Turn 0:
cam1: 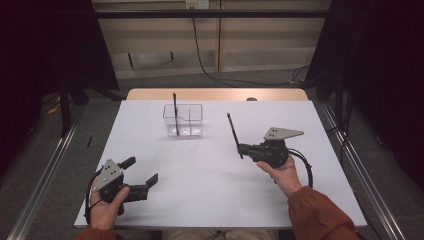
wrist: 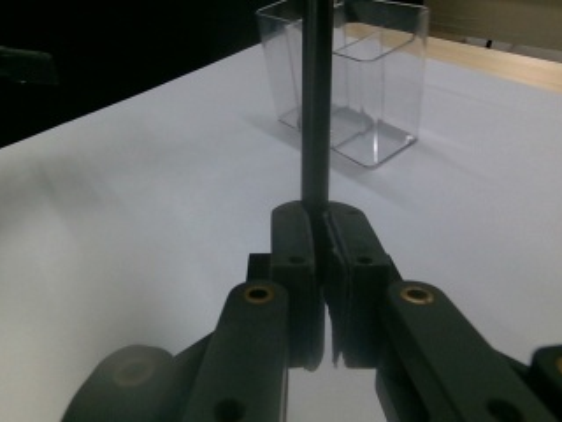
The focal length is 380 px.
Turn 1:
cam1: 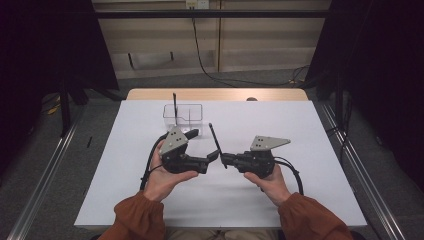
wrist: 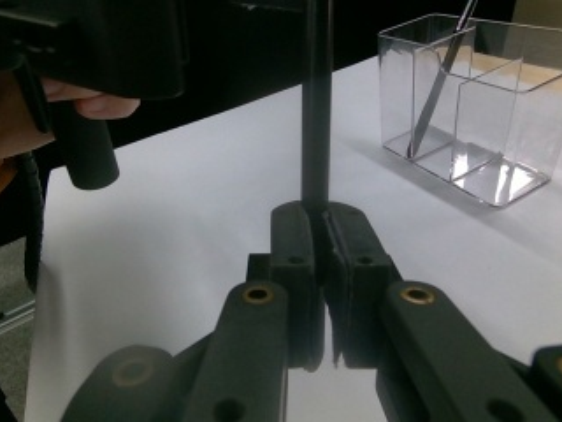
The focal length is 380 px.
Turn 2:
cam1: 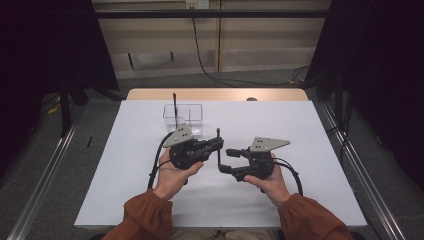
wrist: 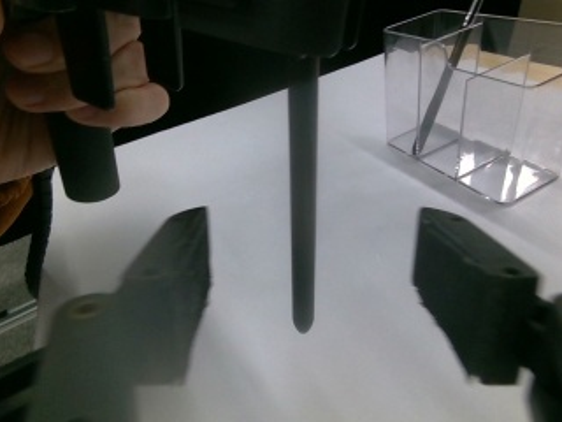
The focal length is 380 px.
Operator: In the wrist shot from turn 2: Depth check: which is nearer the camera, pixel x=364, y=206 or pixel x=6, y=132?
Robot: pixel x=6, y=132
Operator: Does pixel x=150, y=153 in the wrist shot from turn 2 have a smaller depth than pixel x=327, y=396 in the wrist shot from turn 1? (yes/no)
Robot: no
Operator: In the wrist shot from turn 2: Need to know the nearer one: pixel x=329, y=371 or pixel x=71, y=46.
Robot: pixel x=71, y=46
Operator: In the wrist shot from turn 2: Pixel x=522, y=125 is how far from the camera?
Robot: 22.5 cm
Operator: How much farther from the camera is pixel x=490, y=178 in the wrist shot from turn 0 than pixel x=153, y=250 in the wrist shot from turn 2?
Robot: 18.4 cm
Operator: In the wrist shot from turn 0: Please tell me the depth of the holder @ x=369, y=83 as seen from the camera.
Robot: 24.9 cm
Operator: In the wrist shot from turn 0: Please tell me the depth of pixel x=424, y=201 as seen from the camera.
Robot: 25.8 cm
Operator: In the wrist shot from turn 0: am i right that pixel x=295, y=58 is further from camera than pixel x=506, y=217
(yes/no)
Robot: yes
